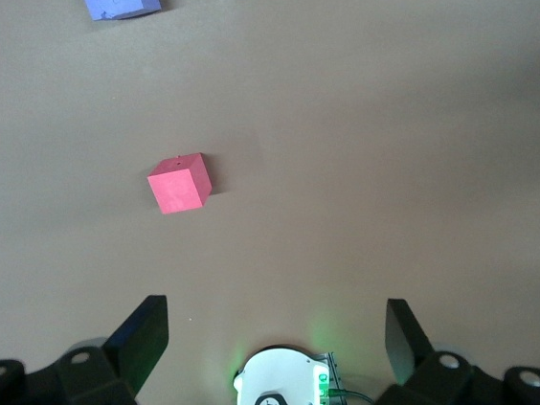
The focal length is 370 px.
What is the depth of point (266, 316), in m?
0.669
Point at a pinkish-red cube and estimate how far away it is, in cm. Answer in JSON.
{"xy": [179, 180], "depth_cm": 49.5}
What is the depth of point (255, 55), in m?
0.485
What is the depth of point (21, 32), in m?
0.472
